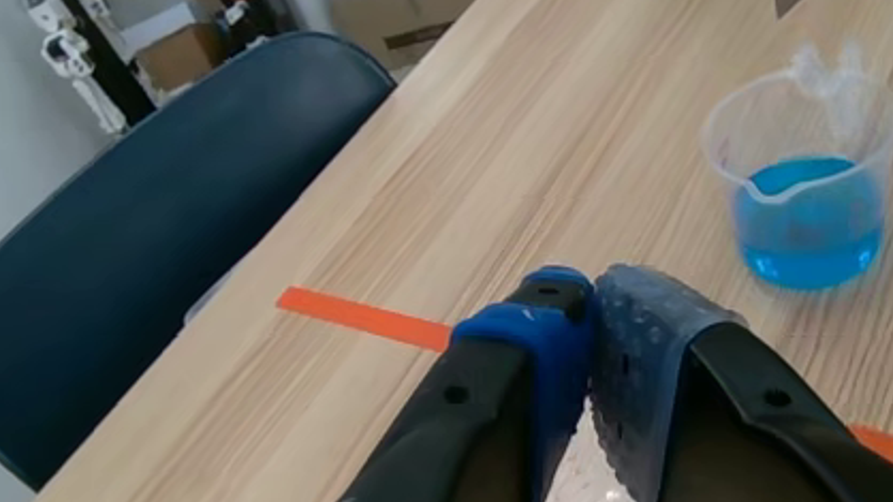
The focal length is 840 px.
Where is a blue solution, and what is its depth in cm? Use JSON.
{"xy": [810, 242], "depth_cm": 41.0}
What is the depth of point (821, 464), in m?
0.078
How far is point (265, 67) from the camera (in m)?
0.720
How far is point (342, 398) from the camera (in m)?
0.509
